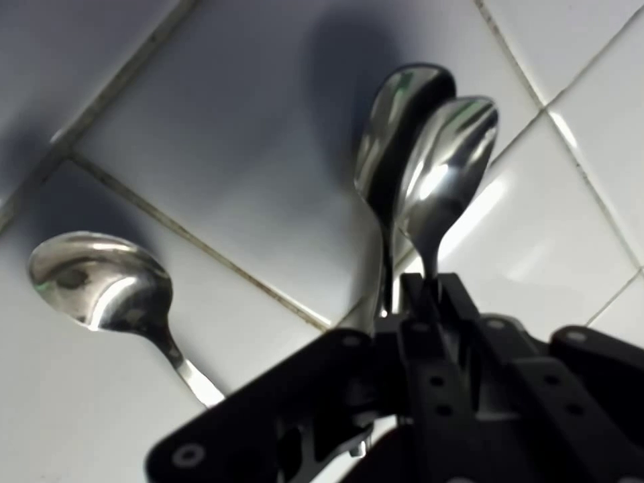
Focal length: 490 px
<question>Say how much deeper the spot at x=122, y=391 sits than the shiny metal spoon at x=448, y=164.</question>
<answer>3.1 cm.</answer>
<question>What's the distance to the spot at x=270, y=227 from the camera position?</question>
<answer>15.8 cm.</answer>
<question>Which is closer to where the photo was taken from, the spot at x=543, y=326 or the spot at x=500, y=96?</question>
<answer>The spot at x=500, y=96.</answer>
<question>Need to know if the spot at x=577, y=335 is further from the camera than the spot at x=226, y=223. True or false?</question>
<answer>False.</answer>
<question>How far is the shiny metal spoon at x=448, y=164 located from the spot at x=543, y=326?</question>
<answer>13.0 cm.</answer>
